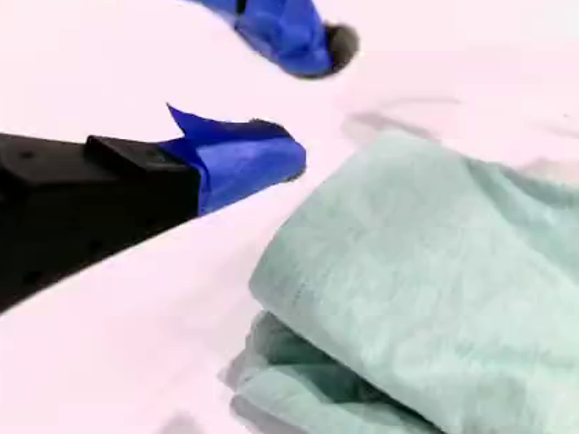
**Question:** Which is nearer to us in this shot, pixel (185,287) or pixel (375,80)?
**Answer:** pixel (185,287)

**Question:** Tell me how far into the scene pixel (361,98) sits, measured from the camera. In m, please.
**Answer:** 0.277

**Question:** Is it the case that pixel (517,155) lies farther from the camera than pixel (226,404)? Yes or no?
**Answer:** Yes.

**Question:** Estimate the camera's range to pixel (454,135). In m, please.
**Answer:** 0.251

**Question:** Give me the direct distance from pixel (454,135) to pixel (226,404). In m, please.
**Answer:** 0.157

